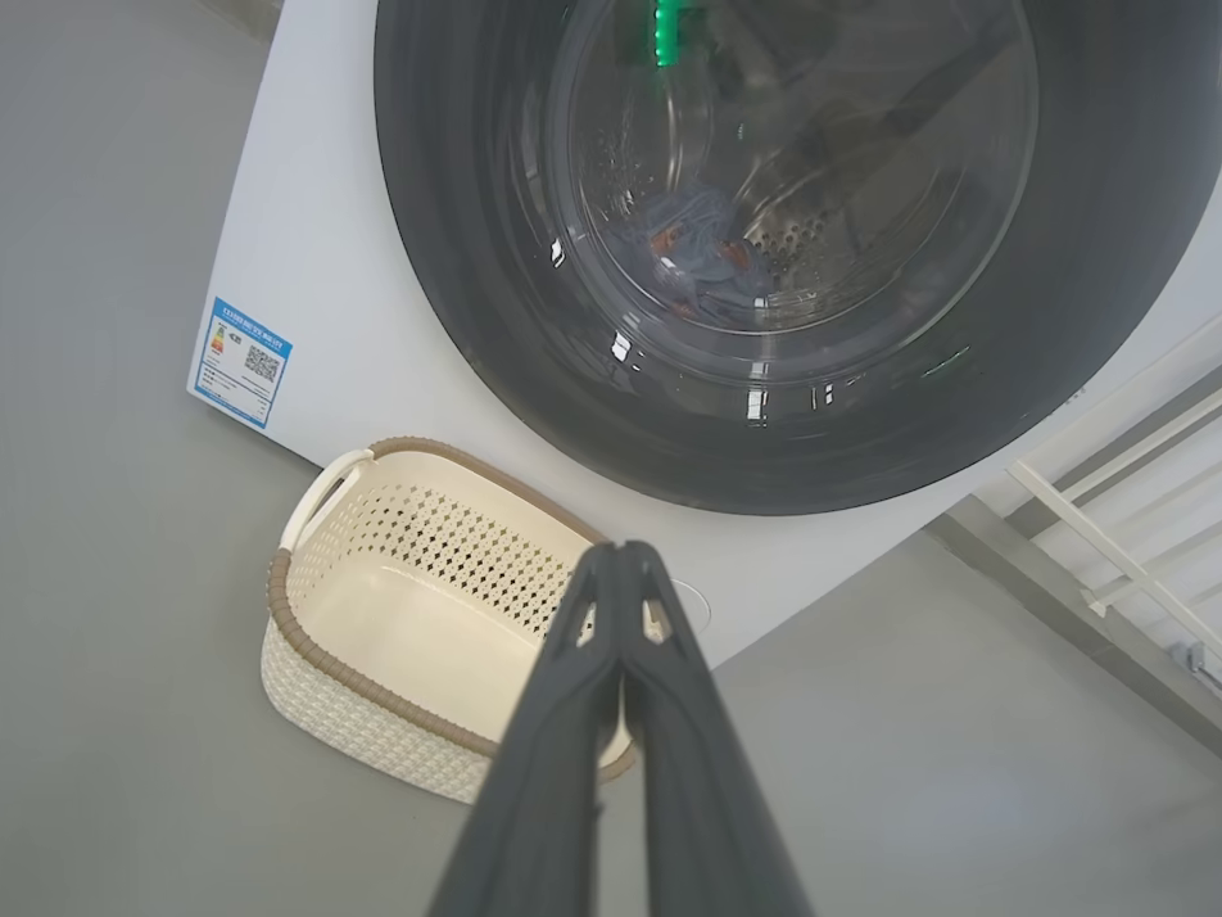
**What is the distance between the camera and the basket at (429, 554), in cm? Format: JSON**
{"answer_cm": 57.9}

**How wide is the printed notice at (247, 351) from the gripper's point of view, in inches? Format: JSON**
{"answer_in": 2.8}

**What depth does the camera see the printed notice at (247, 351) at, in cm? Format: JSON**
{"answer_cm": 51.6}

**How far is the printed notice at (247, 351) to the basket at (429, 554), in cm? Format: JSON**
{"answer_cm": 23.2}

